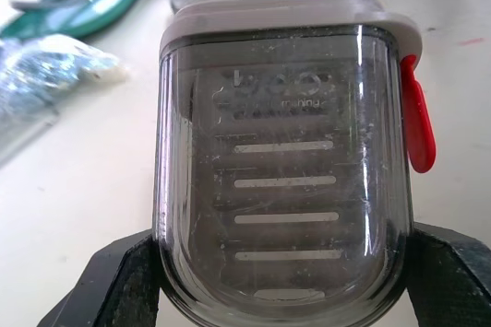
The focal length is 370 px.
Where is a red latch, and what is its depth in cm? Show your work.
Location: (416, 121)
Opposite edges: (408, 56), (424, 171)
Size in pixels = sqrt((424 - 408)**2 + (171 - 56)**2) = 116 px
True size ~ 3.1 cm
Depth = focal length * true size / size in pixels = 370 * 3.1 / 116 = 9.9 cm
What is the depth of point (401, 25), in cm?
9.0
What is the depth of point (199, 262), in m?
0.09
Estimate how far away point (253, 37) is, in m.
0.09
